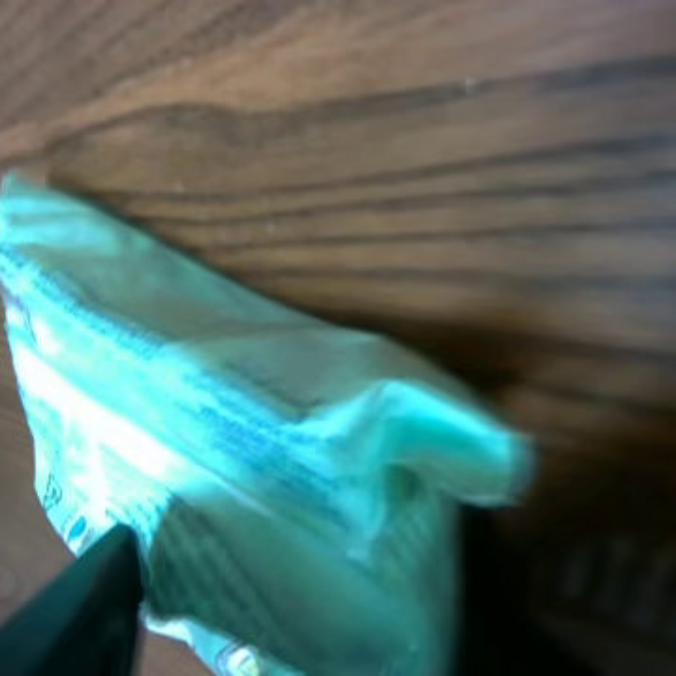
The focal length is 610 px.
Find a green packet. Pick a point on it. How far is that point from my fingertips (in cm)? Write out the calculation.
Where the fingertips would meet: pixel (278, 559), depth ≈ 9.5 cm
Green packet: pixel (254, 432), depth ≈ 7.9 cm
Forward = object depth − fingertip depth = 7.9 − 9.5 = -1.6 cm
Right of the fingertips ≈ -0.3 cm
Down from the fingertips ≈ -2.2 cm
Straight-line distance = √(forward² + right² + down²) = √((-1.6)² + (-0.3)² + (-2.2)²) = 2.7 cm
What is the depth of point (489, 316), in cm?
7.7
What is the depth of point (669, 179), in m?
0.06
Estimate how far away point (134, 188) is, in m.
0.12
